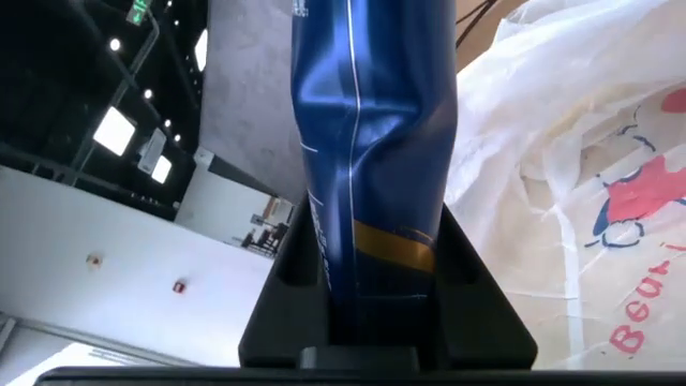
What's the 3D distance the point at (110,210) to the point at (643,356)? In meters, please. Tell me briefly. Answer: roughly 3.69 m
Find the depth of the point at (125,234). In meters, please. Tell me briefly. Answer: Roughly 3.14 m from the viewpoint.
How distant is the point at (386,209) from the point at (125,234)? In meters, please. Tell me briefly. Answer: About 3.65 m apart.
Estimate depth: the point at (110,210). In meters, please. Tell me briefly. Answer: Approximately 3.13 m.
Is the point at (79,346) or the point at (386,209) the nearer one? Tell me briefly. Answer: Closer: the point at (386,209)
